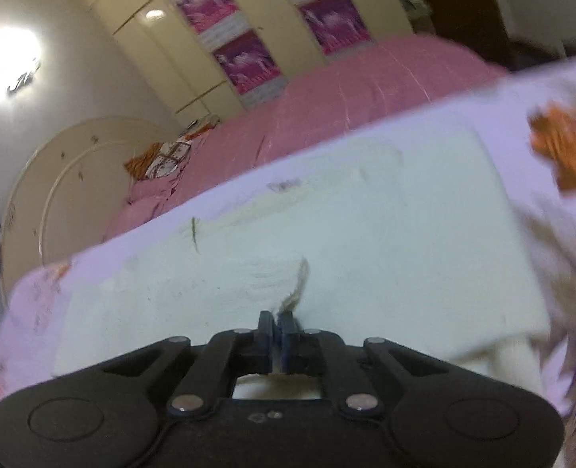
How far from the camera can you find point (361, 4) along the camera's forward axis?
5.204ft

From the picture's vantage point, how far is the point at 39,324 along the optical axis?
40.1 cm

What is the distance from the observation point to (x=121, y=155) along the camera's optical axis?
1.544 meters

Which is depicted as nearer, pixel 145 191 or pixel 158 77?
pixel 145 191

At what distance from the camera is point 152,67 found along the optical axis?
1.889m

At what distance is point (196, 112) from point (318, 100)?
4.608 ft

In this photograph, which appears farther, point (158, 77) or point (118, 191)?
point (158, 77)

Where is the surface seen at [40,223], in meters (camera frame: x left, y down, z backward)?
(1.107, -0.067, -0.993)

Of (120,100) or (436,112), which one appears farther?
(120,100)

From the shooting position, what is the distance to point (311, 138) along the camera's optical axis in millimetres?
923

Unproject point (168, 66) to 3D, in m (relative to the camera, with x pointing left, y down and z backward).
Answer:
(0.908, -1.310, -1.902)

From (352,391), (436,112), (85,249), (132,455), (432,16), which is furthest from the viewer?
(432,16)

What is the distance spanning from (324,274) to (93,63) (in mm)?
2242

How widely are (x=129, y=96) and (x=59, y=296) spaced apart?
187.8cm

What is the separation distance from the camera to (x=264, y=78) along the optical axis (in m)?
2.014

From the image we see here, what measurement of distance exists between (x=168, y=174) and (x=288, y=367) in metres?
1.618

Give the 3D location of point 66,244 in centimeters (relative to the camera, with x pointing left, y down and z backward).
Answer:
(102.7, 3.5, -109.9)

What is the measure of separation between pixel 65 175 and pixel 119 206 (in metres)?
0.367

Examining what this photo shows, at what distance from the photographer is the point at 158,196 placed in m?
1.340

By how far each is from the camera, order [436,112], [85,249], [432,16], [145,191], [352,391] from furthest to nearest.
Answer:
[432,16]
[145,191]
[85,249]
[436,112]
[352,391]

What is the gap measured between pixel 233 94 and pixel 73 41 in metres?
1.335

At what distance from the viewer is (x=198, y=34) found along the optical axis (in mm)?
1747

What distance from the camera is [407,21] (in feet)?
5.379
